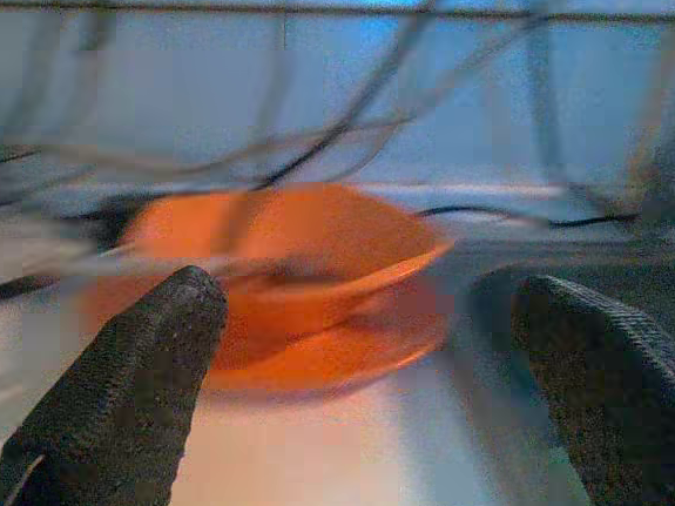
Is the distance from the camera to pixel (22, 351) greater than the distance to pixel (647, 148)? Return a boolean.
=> False
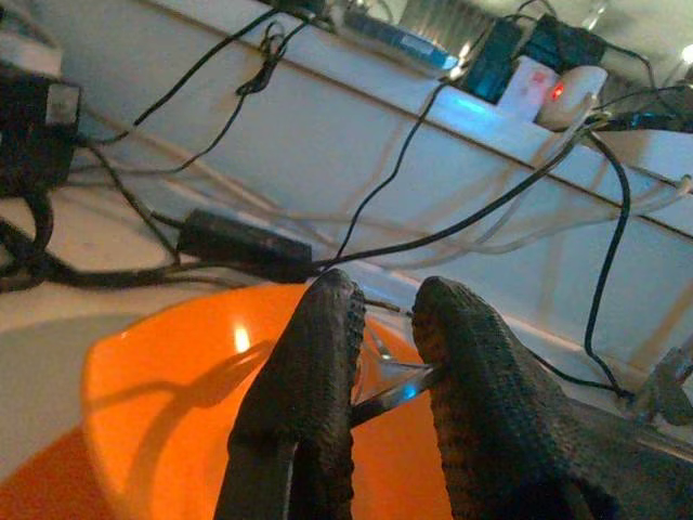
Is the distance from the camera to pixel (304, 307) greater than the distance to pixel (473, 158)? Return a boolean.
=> False
